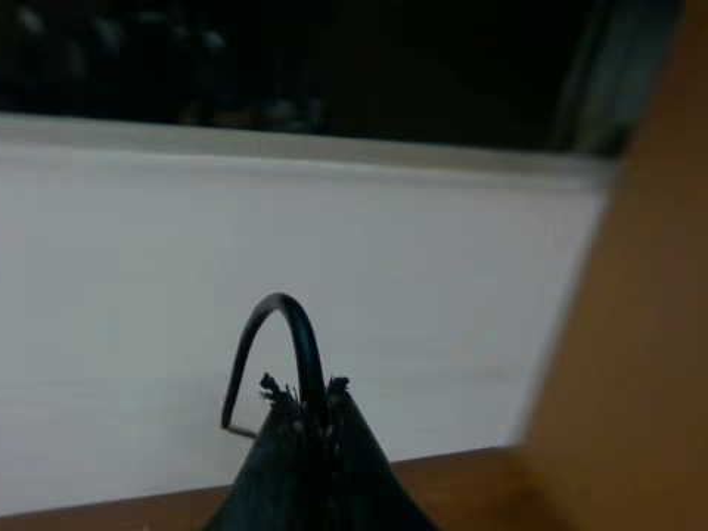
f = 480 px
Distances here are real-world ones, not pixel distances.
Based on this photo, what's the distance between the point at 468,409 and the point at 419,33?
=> 18 in
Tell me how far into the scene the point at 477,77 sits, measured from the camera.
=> 24 in
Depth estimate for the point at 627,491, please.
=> 21 in
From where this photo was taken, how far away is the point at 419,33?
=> 22 in
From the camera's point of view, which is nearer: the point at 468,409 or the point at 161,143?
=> The point at 161,143
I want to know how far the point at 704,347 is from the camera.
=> 18 in
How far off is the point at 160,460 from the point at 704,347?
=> 21 in
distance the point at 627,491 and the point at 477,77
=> 19 in
